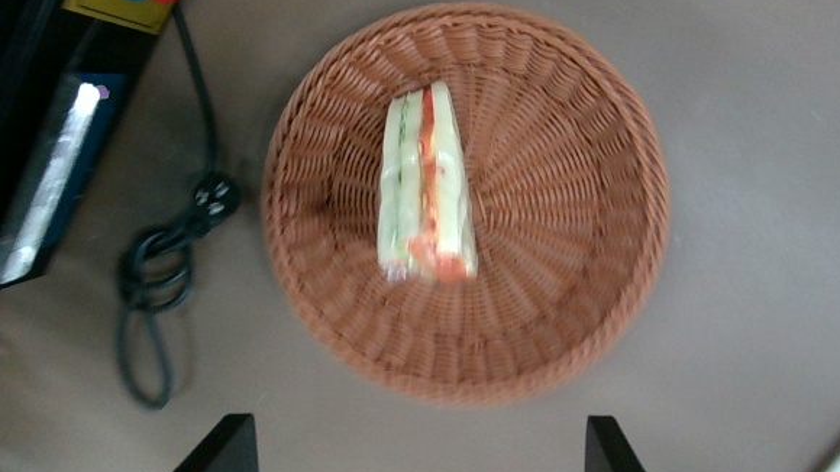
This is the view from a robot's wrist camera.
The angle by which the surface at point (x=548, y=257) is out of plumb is 86 degrees.
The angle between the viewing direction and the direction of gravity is 13 degrees.
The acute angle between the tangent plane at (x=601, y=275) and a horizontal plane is 55 degrees.
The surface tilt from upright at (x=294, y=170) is 31 degrees.
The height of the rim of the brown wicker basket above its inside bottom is 3.8 cm.
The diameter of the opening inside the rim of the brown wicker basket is 27.5 cm.
